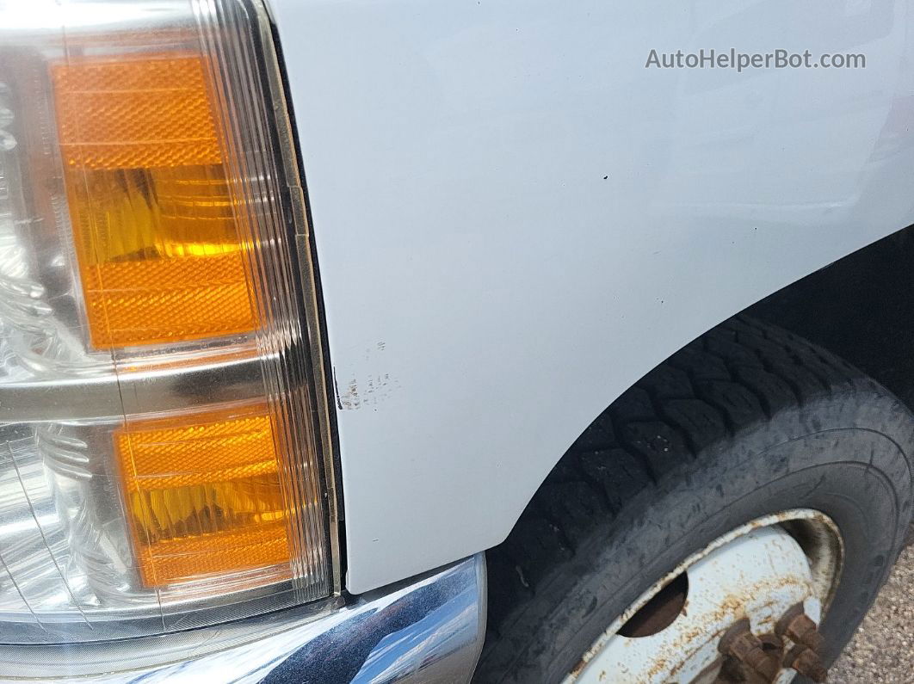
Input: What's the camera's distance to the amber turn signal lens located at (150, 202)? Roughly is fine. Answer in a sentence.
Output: It's about 59 centimetres away.
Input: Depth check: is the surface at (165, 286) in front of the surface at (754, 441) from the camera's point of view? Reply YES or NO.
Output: YES
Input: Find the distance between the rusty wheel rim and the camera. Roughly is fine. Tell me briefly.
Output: Somewhere near 84 centimetres.
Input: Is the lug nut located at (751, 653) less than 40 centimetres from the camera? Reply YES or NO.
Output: NO
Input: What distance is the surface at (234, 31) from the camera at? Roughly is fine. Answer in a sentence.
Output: Its depth is about 58 centimetres.
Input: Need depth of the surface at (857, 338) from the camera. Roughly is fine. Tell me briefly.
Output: Around 104 centimetres.
